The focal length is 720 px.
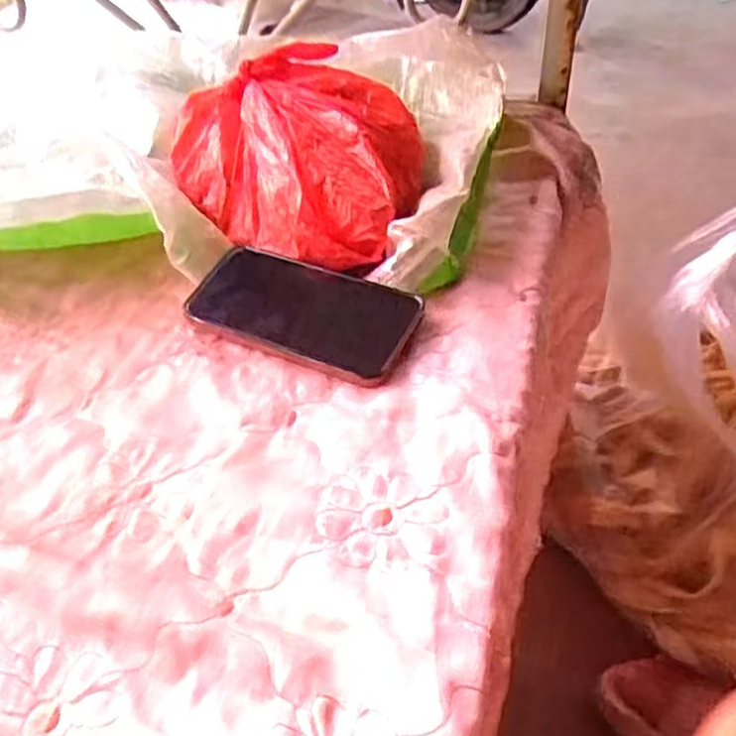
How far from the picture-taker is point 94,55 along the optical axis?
743 mm

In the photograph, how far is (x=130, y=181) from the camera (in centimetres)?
53.6

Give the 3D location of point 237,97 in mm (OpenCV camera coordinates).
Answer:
(-107, -222, 593)

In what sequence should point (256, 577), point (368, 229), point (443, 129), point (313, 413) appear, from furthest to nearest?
1. point (443, 129)
2. point (368, 229)
3. point (313, 413)
4. point (256, 577)

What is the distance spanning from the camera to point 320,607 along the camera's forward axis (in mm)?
357

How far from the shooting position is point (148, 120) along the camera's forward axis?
654mm

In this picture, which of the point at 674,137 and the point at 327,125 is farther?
the point at 674,137

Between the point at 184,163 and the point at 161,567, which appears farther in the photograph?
the point at 184,163

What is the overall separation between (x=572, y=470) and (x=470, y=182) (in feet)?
0.984

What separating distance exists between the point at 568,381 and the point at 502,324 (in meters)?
0.188

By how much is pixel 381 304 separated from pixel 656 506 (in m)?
0.349

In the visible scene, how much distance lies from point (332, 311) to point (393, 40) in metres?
0.329

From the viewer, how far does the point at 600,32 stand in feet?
5.308

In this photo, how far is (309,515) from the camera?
0.392 m

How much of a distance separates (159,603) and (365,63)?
1.783 feet

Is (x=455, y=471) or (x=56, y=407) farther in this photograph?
(x=56, y=407)

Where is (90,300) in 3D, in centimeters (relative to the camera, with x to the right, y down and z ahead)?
(-21.3, -5.2, 55.5)

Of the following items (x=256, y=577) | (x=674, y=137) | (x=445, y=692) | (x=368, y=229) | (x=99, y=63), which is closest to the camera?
(x=445, y=692)

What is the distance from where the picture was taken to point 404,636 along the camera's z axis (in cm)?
34.0

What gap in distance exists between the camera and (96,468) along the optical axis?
1.422 ft

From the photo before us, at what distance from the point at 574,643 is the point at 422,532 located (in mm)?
399

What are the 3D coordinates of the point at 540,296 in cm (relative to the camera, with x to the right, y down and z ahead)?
(12.5, -5.2, 52.4)

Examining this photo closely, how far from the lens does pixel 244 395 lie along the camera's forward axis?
1.541ft
